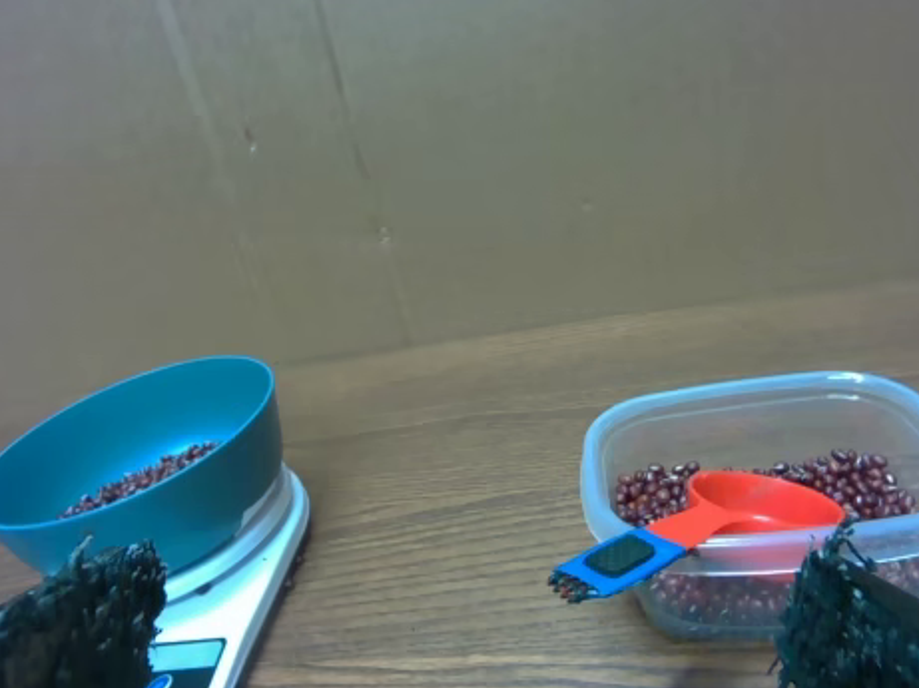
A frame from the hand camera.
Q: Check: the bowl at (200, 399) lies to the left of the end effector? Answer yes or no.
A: yes
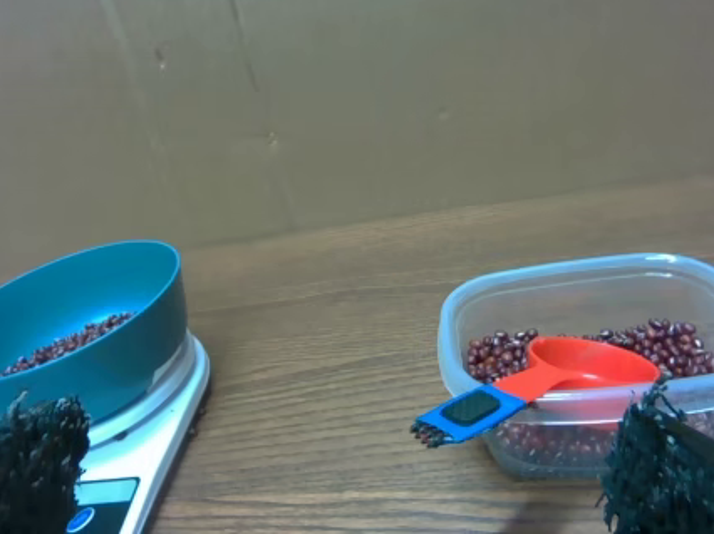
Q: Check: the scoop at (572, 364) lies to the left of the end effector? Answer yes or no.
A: no
